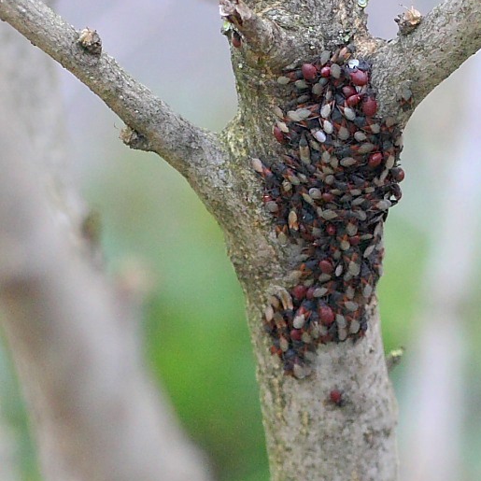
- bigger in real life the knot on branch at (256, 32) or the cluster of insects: The cluster of insects
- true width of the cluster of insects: 31 mm
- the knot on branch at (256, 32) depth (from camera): 375 mm
